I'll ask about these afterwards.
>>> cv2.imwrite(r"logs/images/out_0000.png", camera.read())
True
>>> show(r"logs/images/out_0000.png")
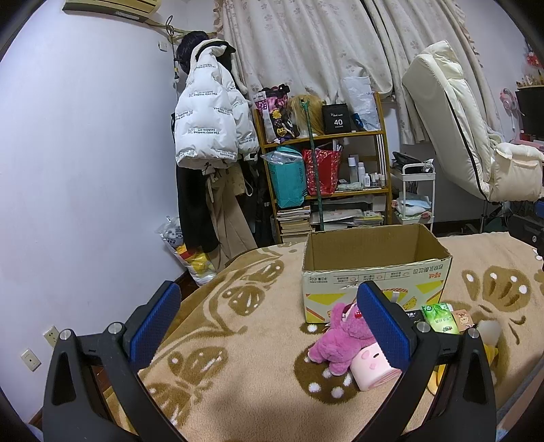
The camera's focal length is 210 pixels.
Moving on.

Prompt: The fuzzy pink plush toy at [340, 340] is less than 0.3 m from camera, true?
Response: yes

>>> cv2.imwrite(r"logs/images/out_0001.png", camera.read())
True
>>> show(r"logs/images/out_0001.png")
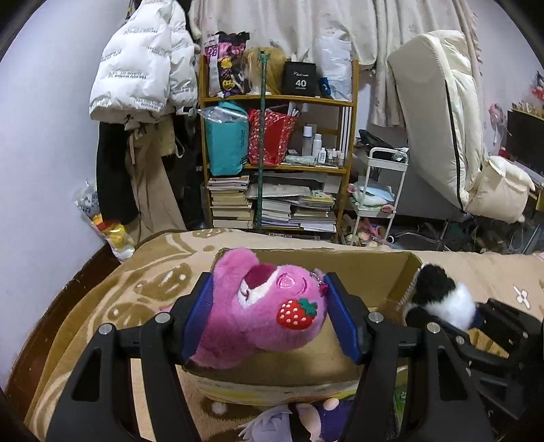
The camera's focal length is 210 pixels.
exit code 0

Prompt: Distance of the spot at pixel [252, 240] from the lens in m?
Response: 0.453

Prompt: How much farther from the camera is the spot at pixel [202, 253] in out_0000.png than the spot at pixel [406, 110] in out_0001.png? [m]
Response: 0.352

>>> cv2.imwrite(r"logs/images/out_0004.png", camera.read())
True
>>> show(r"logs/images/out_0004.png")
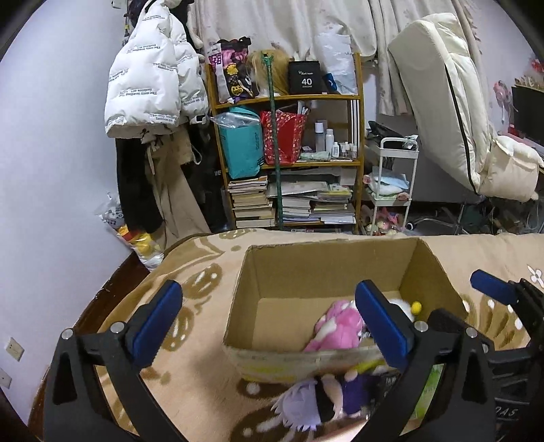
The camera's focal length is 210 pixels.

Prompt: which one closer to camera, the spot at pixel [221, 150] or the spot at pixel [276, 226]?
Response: spot at pixel [221, 150]

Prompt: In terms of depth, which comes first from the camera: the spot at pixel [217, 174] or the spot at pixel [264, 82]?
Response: spot at pixel [264, 82]

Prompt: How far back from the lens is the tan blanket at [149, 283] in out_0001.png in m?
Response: 0.323

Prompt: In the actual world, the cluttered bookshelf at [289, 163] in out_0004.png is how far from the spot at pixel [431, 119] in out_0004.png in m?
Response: 0.728

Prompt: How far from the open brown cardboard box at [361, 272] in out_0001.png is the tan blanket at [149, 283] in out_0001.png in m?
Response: 0.343

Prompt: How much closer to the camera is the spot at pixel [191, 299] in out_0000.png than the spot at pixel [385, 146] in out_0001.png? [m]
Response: 0.214

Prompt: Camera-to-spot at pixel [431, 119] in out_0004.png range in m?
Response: 0.633

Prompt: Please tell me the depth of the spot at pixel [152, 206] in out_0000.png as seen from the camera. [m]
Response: 1.075

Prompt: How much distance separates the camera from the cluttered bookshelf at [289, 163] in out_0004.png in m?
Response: 0.958

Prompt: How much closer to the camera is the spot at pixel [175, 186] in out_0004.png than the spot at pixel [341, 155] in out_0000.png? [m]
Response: 0.199

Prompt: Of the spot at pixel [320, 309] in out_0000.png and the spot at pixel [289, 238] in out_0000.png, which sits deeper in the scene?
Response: spot at pixel [289, 238] in out_0000.png

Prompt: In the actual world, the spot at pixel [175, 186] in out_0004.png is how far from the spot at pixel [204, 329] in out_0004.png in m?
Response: 0.815

